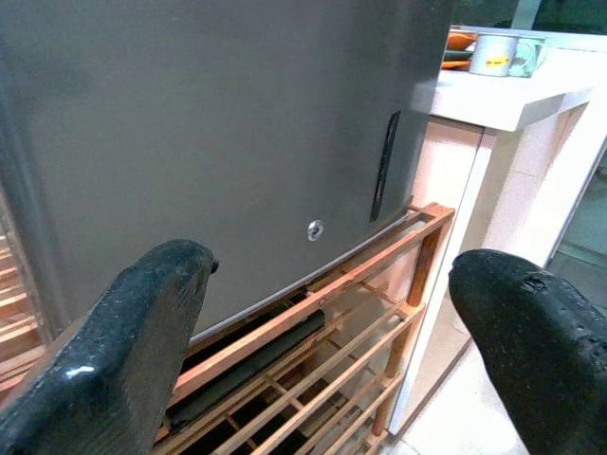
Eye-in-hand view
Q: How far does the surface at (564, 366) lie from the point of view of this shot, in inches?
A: The range from the camera to the surface at (564, 366) is 2.5 inches.
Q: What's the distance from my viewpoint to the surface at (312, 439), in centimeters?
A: Measured from the camera, the surface at (312, 439) is 58.8 centimeters away.
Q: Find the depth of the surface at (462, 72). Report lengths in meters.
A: The camera is separated from the surface at (462, 72) by 0.842 meters.
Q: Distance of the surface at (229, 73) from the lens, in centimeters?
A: The surface at (229, 73) sits 22.2 centimeters from the camera.
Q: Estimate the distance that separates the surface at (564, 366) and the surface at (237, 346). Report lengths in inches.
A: A straight line from the surface at (564, 366) to the surface at (237, 346) would be 10.2 inches long.
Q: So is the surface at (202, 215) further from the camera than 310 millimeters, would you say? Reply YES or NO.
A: NO
